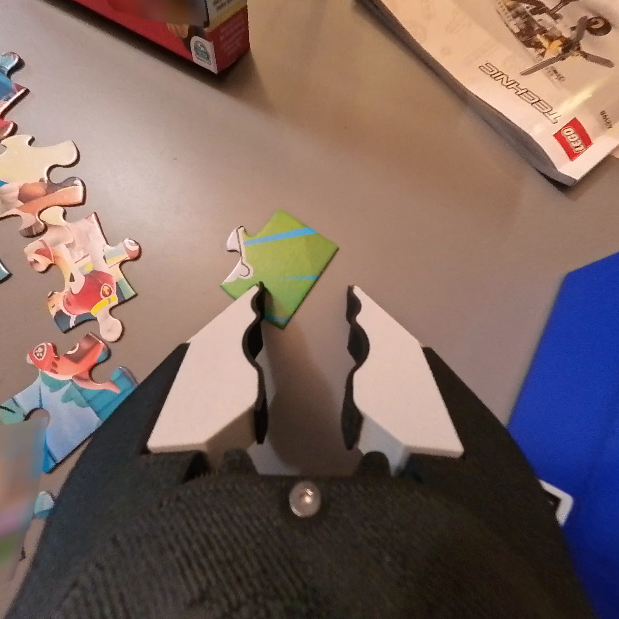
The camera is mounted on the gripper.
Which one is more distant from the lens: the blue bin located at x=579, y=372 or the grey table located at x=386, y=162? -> grey table
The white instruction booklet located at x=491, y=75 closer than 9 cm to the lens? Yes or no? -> no
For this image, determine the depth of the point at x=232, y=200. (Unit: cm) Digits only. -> 16.3
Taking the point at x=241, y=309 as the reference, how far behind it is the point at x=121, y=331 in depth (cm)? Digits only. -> 3.9
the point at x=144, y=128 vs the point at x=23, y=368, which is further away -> point at x=144, y=128
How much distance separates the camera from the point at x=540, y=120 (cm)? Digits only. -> 16.6
